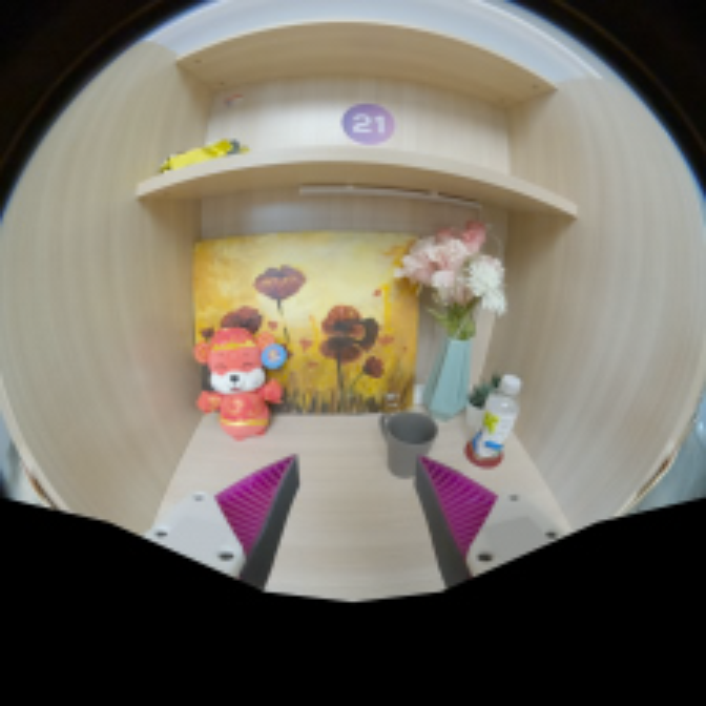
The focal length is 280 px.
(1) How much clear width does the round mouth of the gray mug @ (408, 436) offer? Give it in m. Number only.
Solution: 0.080
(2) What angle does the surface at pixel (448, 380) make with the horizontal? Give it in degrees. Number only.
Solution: 82
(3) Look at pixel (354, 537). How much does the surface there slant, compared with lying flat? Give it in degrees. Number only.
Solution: 0
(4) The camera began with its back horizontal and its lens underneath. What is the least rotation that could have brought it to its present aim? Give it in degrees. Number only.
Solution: 64
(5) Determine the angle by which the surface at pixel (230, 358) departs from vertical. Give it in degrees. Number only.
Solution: 32
